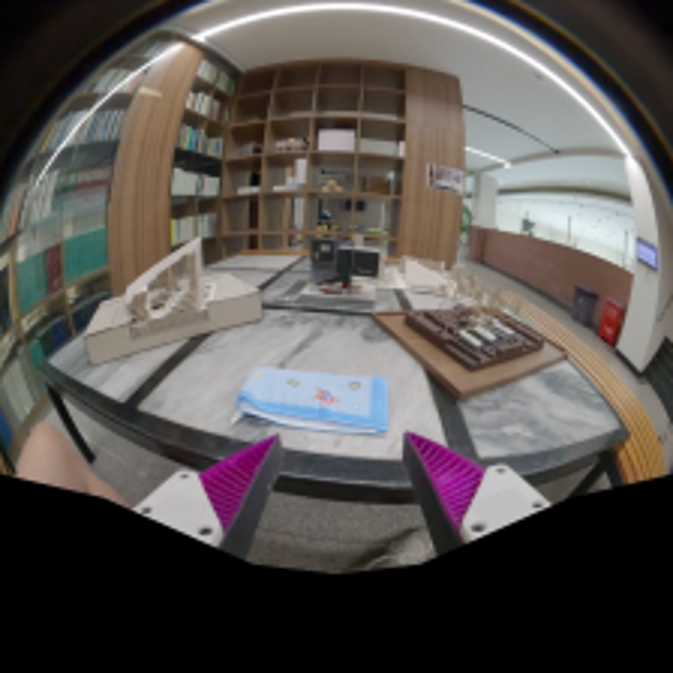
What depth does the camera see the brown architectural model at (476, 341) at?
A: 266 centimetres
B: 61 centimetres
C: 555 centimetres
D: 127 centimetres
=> B
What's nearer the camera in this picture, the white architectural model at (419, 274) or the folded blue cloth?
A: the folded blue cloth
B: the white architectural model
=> A
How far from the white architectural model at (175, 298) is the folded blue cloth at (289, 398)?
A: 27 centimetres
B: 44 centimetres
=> B
